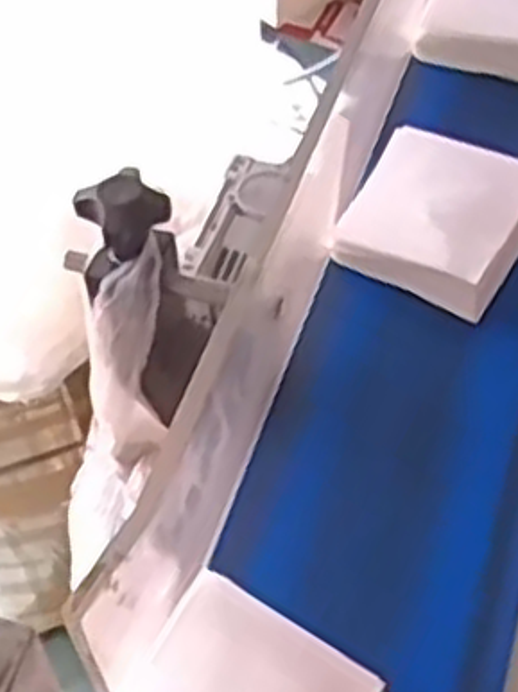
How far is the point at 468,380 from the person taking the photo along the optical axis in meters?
0.63

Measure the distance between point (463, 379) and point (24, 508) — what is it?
0.57 m

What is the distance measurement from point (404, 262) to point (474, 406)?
0.281ft

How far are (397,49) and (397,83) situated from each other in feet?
0.10

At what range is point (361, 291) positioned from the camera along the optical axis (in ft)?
2.16

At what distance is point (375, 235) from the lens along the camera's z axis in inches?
24.92

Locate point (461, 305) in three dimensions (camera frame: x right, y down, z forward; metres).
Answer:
(0.110, -0.022, 0.631)

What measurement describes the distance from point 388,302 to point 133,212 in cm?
17.5

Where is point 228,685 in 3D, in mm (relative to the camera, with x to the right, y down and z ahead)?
(-13, 142, 484)

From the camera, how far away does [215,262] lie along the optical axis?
2.606ft

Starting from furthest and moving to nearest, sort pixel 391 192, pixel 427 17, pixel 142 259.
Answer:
pixel 427 17, pixel 391 192, pixel 142 259

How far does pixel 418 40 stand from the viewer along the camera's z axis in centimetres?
75.6

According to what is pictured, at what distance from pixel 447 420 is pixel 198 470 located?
0.564ft

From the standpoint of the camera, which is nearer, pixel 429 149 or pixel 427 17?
pixel 429 149

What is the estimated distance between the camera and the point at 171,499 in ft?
1.59

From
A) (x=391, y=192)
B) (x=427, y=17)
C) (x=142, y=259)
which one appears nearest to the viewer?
(x=142, y=259)

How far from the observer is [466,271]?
2.026ft

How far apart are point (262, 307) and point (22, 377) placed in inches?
11.09

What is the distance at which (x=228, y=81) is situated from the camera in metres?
2.13

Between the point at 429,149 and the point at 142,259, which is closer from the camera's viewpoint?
the point at 142,259

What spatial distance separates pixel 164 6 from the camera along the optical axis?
2.01m

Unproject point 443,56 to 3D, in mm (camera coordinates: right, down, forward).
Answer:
(120, -189, 752)
